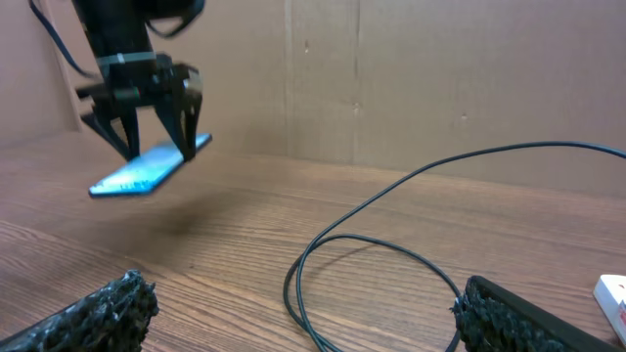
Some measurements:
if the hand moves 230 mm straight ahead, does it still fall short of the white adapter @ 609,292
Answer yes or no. no
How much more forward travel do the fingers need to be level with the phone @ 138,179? Approx. 22.3 cm.
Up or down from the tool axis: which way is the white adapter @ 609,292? It's down in the gripper's frame.
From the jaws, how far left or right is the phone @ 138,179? Roughly 18.0 cm to the left.
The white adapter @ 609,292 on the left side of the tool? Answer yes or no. no
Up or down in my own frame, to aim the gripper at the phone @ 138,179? You'd move down.
